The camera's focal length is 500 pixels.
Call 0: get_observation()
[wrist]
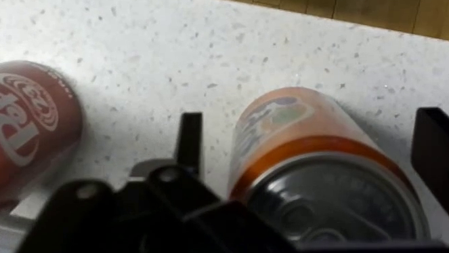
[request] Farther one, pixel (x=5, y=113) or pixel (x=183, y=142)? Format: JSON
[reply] {"result": "pixel (x=5, y=113)"}
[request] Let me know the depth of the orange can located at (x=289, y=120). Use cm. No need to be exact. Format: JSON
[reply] {"result_cm": 17}
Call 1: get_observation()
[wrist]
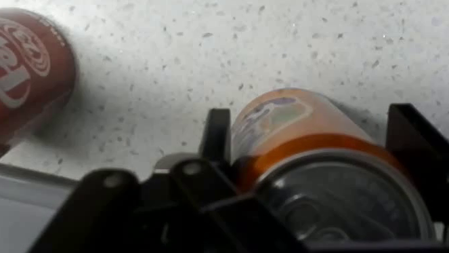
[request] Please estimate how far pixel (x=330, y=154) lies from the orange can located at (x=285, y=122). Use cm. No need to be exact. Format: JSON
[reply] {"result_cm": 3}
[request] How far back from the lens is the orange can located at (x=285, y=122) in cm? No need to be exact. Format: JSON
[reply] {"result_cm": 16}
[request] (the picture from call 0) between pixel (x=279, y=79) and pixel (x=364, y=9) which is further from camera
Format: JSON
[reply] {"result": "pixel (x=364, y=9)"}
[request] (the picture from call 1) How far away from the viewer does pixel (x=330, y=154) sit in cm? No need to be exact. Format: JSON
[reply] {"result_cm": 13}
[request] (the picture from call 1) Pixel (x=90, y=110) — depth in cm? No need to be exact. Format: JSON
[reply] {"result_cm": 24}
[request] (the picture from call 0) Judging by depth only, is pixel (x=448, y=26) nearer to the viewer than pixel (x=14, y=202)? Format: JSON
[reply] {"result": false}
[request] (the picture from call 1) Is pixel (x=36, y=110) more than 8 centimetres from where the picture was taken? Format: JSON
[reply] {"result": true}
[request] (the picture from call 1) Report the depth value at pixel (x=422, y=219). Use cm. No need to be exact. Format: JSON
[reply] {"result_cm": 13}
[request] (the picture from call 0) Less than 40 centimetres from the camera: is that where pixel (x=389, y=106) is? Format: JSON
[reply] {"result": true}
